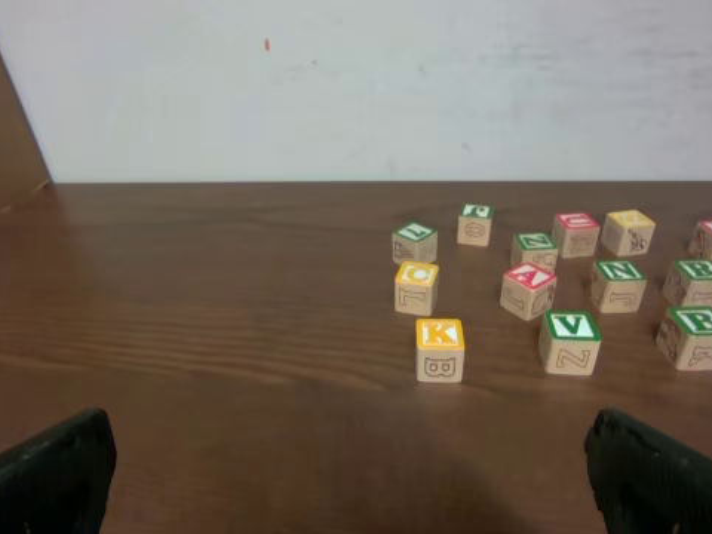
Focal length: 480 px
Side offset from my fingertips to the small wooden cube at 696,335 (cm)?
Should be 22.0 centimeters to the right.

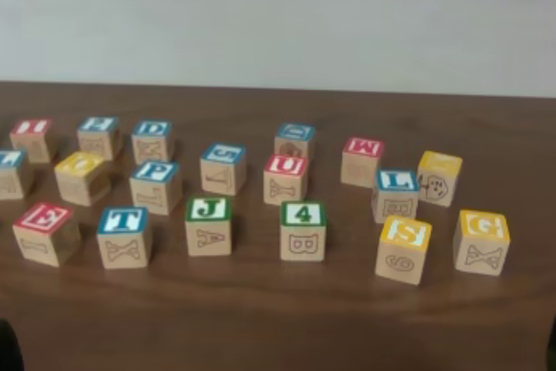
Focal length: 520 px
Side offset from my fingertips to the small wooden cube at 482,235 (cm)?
Should be 13.5 centimeters to the right.

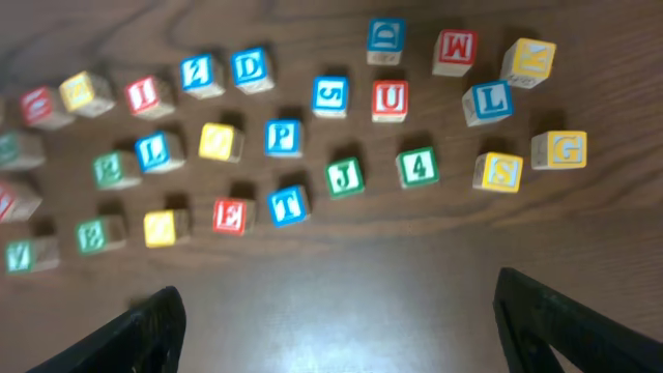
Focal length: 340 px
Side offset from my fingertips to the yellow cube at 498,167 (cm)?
Should be 14.3 centimeters to the right.

